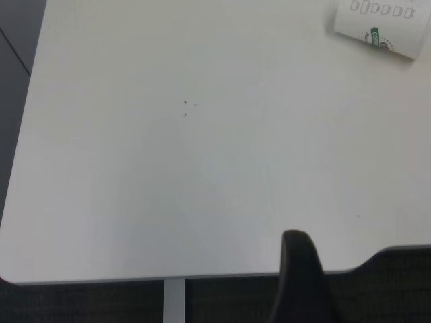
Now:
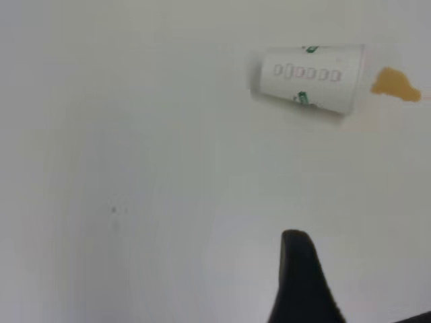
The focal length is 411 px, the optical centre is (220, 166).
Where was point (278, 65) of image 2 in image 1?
[356, 2]
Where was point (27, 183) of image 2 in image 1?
[116, 74]
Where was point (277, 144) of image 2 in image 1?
[341, 80]
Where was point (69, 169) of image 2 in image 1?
[152, 70]
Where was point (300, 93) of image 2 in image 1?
[372, 30]
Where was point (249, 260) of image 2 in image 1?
[297, 169]
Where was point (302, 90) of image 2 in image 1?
[375, 26]
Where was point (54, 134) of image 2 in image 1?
[145, 41]
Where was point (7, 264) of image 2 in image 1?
[88, 132]
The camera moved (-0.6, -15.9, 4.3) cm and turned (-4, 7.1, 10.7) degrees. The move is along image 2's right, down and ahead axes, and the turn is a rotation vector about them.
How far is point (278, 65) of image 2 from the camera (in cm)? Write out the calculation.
In image 1: (356, 2)
Lens distortion: small
With the camera's turn undone = (356, 2) rotated by (4, -7.1, -10.7) degrees = (270, -45)
Shift in y = -45 - 65 = -110 px
Pixels from centre = -45 - 166 = -211 px
Depth = (focal length × move down - pixels from centre × move ahead) / shift = (411 × (-15.9) - (-211) × 4.3) / (-110) = (-6534.9 - (-907.3)) / (-110) = -5627.6 / (-110) = 51.2 cm
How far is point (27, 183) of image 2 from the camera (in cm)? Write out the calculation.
In image 1: (116, 74)
Lens distortion: small
With the camera's turn undone = (116, 74) rotated by (4, -7.1, -10.7) degrees = (38, 66)
Shift in y = 66 - 183 = -117 px
Pixels from centre = 66 - 166 = -100 px
Depth = (focal length × move down - pixels from centre × move ahead) / shift = (411 × (-15.9) - (-100) × 4.3) / (-117) = (-6534.9 - (-430)) / (-117) = -6104.9 / (-117) = 52.2 cm
